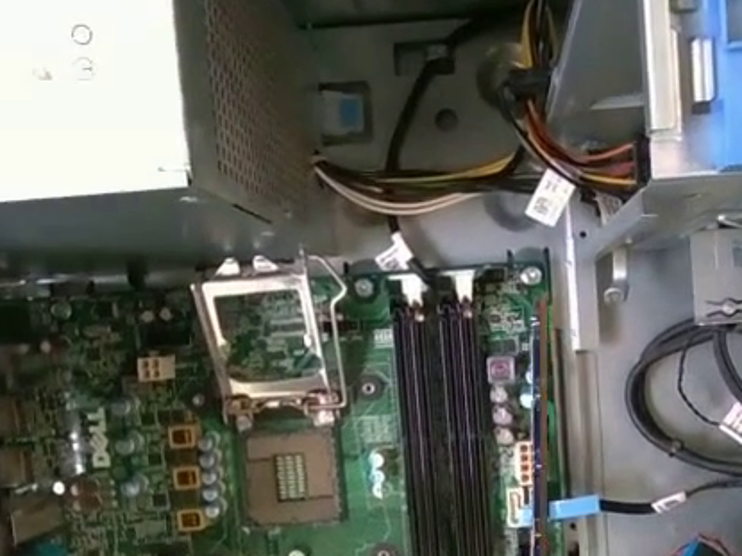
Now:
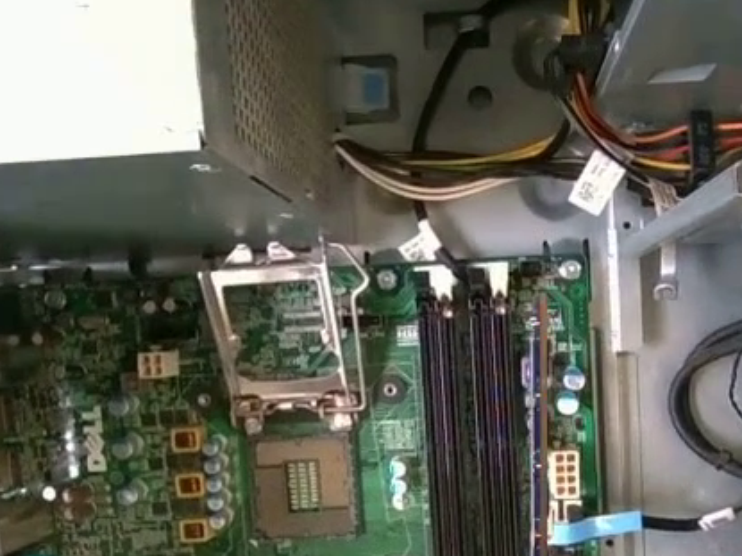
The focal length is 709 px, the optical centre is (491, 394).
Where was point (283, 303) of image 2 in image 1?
[269, 310]
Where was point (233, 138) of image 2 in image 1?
[217, 174]
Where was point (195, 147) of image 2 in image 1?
[183, 184]
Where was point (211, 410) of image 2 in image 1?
[205, 409]
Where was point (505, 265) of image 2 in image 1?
[470, 273]
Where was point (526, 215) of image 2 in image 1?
[492, 226]
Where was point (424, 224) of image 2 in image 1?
[397, 236]
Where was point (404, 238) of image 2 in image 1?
[380, 249]
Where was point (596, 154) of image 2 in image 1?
[548, 172]
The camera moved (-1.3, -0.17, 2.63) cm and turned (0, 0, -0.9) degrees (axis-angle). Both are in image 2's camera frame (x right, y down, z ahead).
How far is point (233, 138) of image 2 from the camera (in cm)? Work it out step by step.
Same point in image 1: (217, 174)
Lens distortion: small
Without the rotation = (217, 174) rotated by (0, 0, 0.9) degrees = (220, 170)
Disparity in y = 170 - 138 = 32 px
Pixels from centre = 170 - 394 = -224 px
Depth = (focal length * move down - pixels from centre * move ahead) / disparity = (709 * (-0.17) - (-224) * 2.63) / 32 = (-120.53 - (-589.12)) / 32 = 468.59 / 32 = 14.6 cm
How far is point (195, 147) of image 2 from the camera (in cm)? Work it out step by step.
Same point in image 1: (183, 184)
Lens distortion: small
Without the rotation = (183, 184) rotated by (0, 0, 0.9) degrees = (186, 179)
Disparity in y = 179 - 147 = 32 px
Pixels from centre = 179 - 394 = -215 px
Depth = (focal length * move down - pixels from centre * move ahead) / disparity = (709 * (-0.17) - (-215) * 2.63) / 32 = (-120.53 - (-565.45)) / 32 = 444.92 / 32 = 13.9 cm
